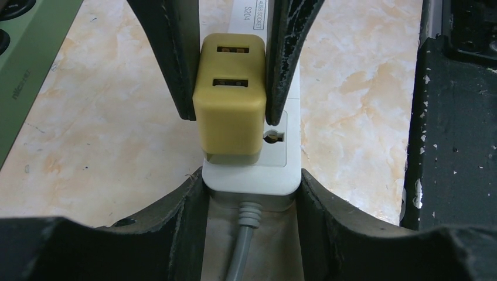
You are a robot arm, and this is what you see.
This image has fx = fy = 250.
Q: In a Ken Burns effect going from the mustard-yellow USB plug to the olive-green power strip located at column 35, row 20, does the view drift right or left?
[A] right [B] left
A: B
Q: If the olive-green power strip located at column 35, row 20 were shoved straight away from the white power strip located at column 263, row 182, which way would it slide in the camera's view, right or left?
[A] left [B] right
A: A
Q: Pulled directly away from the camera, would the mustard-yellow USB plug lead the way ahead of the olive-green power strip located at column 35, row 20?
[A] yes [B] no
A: B
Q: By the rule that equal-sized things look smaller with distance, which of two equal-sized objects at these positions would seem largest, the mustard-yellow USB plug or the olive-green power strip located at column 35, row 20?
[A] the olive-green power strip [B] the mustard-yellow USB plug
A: B
